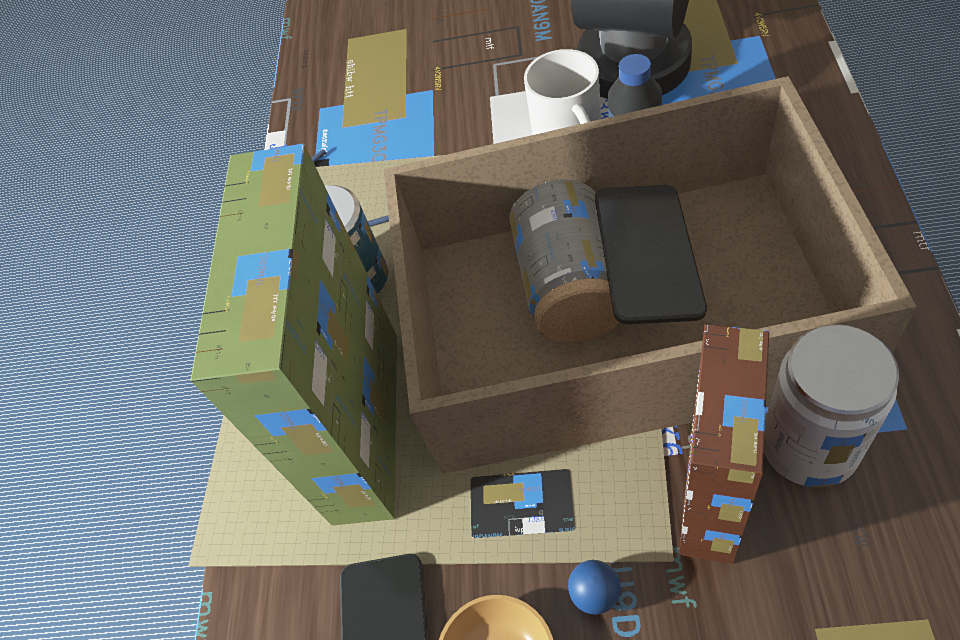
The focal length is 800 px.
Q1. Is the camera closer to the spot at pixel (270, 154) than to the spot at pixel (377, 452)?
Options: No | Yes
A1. Yes

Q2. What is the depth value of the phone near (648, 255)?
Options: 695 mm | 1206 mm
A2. 695 mm

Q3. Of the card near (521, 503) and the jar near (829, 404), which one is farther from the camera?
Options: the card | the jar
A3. the card

